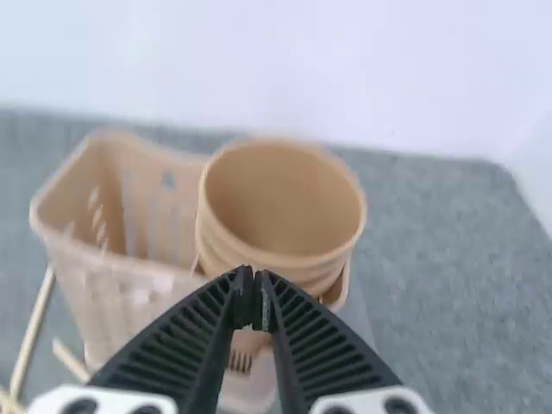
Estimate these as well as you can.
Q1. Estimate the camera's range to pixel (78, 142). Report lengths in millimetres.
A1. 427 millimetres, roughly.

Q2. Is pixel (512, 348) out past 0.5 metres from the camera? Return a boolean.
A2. false

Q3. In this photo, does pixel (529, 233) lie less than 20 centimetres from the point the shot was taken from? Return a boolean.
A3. false

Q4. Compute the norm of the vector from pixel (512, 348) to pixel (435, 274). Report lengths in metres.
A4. Estimated: 0.094 metres.

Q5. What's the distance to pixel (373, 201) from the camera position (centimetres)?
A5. I'd estimate 46.5 centimetres.

